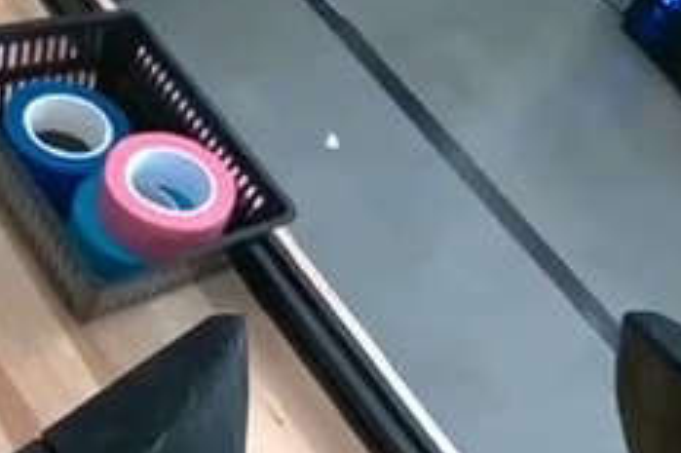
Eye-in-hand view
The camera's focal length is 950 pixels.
**To place the meshed black bin located at (100, 54) at the pink tape roll, would a person move it down or up in the picture?**
down

**Does the pink tape roll come in narrower than 12 cm?**
yep

**State which way the meshed black bin located at (100, 54) must move sideways for it to be horizontally centred in the photo.**
right

